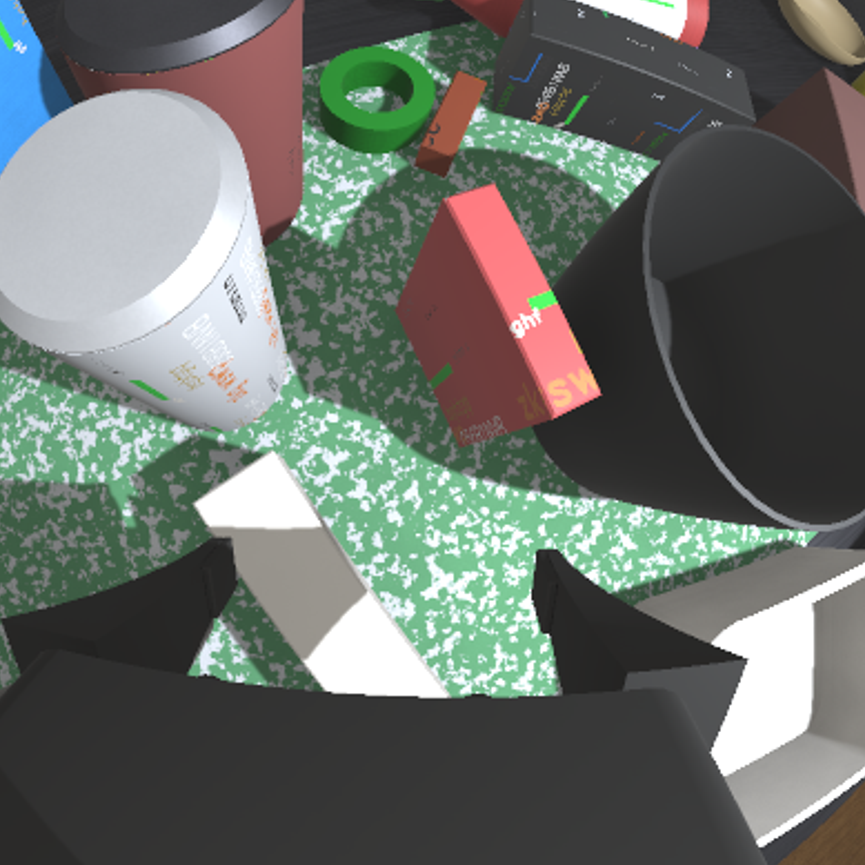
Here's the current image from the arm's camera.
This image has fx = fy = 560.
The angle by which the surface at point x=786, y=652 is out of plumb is 90 deg.
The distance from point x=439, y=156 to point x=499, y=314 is 12 cm.
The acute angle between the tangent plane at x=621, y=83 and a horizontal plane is 90 deg.
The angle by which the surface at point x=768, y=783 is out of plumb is 0 deg.
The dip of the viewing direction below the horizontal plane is 77 deg.
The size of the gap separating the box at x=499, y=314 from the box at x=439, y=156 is 6 cm.
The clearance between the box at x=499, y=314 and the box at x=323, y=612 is 6 cm.
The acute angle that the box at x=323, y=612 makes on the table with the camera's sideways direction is 56 deg.
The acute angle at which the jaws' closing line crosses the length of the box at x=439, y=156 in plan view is 72 deg.
